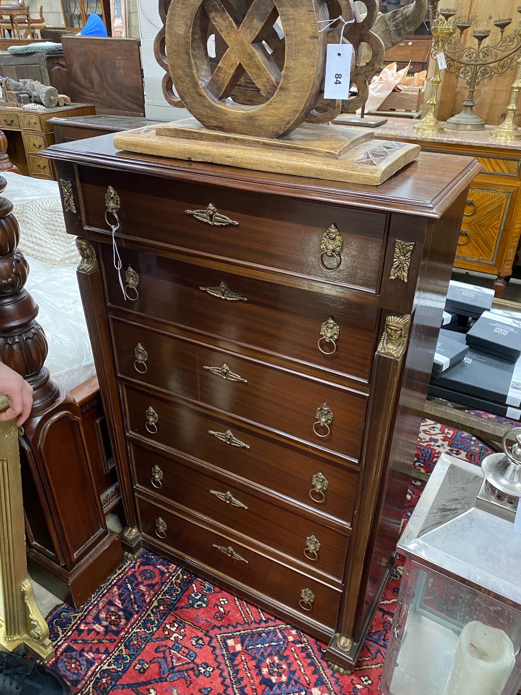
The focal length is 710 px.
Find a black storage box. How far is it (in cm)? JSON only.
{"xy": [468, 299], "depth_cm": 240.8}
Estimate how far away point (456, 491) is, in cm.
164.5
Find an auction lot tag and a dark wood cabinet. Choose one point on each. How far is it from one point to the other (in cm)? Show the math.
Auction lot tag: pixel (338, 71), depth ≈ 135.1 cm
Dark wood cabinet: pixel (266, 364), depth ≈ 156.1 cm
Offset in the image plane ≈ 57.6 cm
Depth offset = 156.1 − 135.1 = 21.0 cm
Total distance = √(offset in the image plane² + depth offset²) = √(57.6² + 21.0²) = 61.3 cm
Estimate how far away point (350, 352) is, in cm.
144.0
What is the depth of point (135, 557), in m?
2.134
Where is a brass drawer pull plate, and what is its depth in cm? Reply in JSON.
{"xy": [212, 216], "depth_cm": 144.7}
